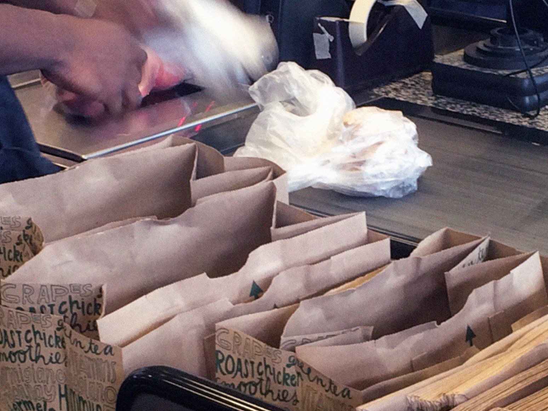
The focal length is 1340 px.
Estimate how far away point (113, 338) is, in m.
1.241
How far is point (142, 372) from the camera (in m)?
1.213
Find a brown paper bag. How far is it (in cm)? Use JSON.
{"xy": [143, 257], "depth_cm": 134.9}
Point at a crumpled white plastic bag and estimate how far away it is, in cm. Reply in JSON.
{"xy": [331, 137], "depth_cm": 189.4}
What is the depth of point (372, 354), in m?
1.218
